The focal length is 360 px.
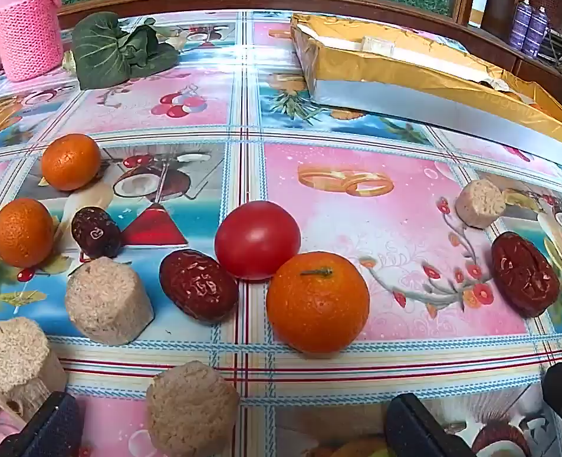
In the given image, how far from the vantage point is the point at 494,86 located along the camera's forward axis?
0.376m

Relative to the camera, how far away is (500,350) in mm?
130

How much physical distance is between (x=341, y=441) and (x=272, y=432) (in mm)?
23

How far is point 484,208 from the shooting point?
17.1 centimetres

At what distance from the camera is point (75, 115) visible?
0.785ft

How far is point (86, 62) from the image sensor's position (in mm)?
270

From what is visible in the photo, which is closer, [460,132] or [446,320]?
[446,320]

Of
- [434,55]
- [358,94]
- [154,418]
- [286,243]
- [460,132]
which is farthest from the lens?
[434,55]

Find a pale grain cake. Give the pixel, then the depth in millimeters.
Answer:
[192,411], 87 millimeters

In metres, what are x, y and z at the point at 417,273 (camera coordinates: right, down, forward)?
(0.062, 0.018, 0.155)

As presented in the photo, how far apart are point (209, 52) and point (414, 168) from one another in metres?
0.255

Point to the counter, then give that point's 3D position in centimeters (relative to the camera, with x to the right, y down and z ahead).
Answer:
(354, 223), at (3.6, -0.3, 17.3)

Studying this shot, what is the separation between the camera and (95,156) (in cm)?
17.0

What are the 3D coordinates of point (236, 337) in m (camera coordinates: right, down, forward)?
(-0.016, 0.039, 0.124)

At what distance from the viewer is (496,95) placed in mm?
237

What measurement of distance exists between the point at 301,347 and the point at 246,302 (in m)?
0.032

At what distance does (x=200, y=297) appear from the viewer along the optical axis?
11.8 cm

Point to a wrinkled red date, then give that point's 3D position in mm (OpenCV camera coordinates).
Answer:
(199, 285), at (-28, 19, 120)

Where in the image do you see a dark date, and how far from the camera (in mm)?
[96,232], 136 mm

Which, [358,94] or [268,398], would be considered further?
[358,94]

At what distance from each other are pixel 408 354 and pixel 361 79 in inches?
7.53
